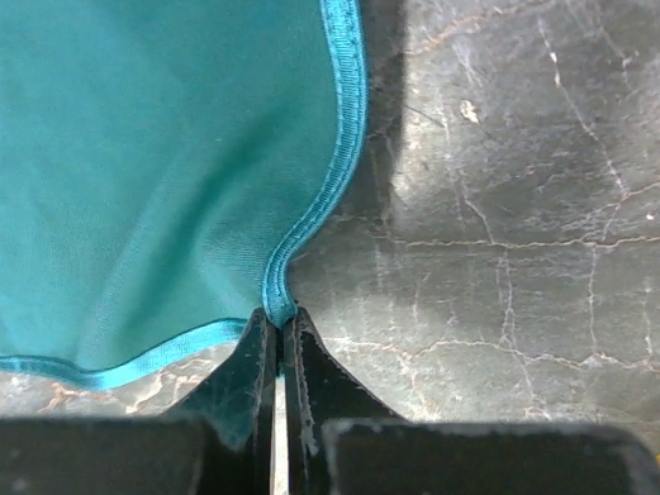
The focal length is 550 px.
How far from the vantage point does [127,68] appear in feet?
0.56

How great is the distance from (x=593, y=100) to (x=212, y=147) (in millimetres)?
103

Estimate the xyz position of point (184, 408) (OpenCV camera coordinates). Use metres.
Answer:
(-0.022, 0.025, 0.082)

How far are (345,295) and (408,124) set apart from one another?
54mm

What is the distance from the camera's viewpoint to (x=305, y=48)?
0.466 ft

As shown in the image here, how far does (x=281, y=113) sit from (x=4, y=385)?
23.1 centimetres

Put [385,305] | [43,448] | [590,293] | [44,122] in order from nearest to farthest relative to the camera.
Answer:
1. [43,448]
2. [590,293]
3. [385,305]
4. [44,122]

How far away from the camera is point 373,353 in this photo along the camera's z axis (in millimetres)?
168

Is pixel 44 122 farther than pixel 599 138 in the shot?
Yes

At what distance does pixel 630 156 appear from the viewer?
0.400ft

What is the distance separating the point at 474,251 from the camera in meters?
0.14

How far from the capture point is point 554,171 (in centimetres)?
12.9

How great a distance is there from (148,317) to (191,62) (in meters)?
0.10

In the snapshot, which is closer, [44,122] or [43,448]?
[43,448]

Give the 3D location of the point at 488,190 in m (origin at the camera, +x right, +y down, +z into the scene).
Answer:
(0.038, -0.014, 0.136)

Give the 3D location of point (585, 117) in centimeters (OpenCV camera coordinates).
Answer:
(5.5, -2.8, 12.2)

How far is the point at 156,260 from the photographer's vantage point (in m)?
0.19

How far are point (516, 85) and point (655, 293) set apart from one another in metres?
0.06

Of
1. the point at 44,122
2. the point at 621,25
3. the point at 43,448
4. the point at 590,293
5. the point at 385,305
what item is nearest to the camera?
the point at 43,448

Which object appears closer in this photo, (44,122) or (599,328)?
(599,328)

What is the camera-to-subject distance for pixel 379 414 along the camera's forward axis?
0.261ft

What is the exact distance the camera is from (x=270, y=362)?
10.4 centimetres

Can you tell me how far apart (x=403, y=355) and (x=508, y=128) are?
0.07 metres
